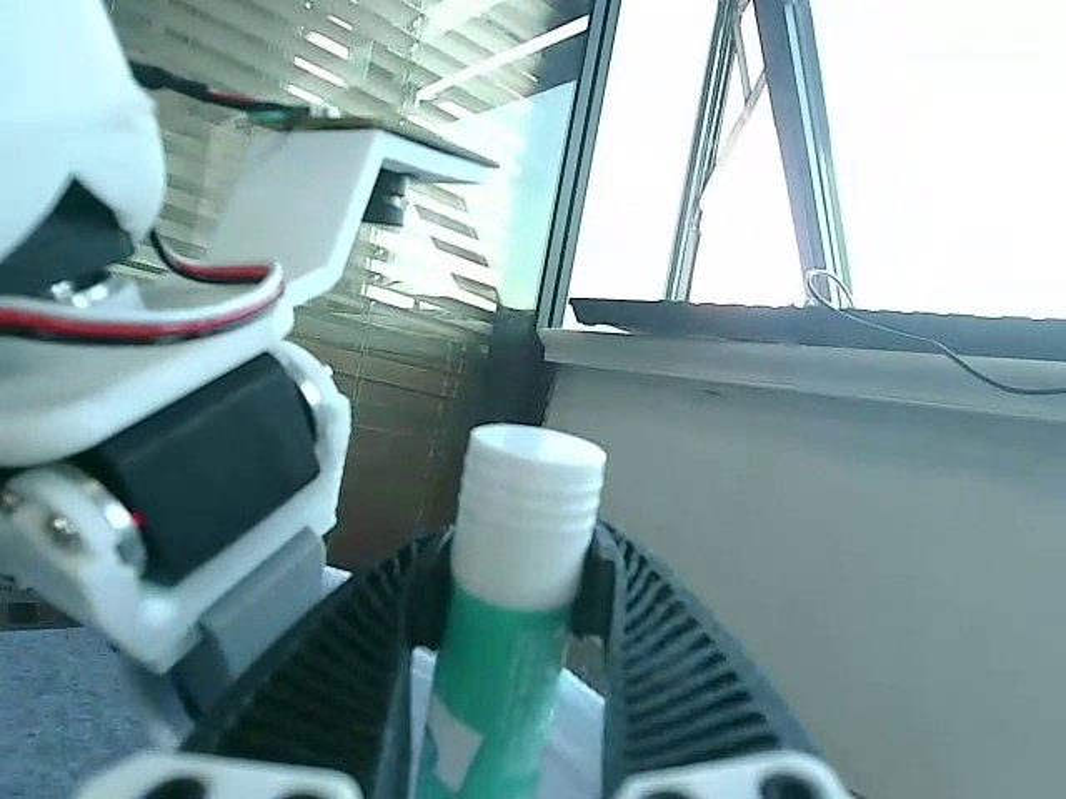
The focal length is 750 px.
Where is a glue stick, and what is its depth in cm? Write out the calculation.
Location: (530, 478)
Edges: (448, 607), (568, 628)
Size in pixels = sqrt((568 - 448)^2 + (628 - 607)^2) = 122 px
True size ≈ 1.9 cm
Distance = focal length * true size / size in pixels = 750 * 1.9 / 122 = 11.7 cm
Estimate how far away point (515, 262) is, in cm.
74.9
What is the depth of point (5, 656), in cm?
46.0
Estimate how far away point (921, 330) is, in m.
0.434
